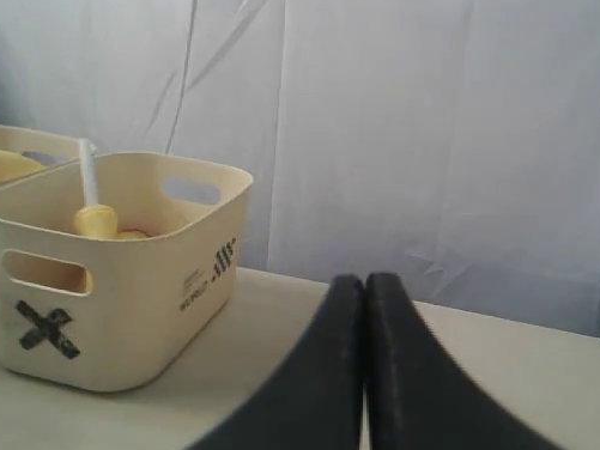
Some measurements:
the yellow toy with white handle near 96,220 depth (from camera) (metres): 0.560
